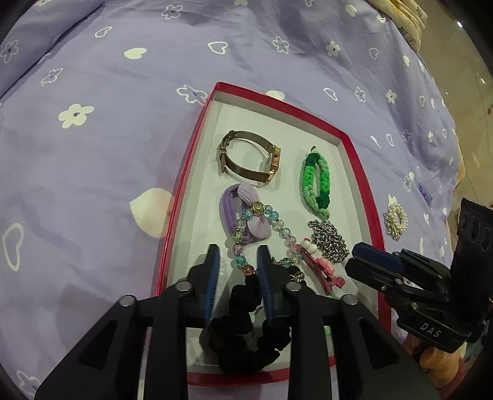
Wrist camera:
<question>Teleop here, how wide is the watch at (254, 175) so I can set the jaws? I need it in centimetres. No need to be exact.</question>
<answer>about 6cm</answer>
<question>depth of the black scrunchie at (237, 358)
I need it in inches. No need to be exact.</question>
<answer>about 3in</answer>
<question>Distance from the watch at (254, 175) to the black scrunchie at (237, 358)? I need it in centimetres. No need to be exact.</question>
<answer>about 15cm</answer>
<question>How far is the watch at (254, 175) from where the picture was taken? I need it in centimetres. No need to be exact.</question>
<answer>about 17cm</answer>
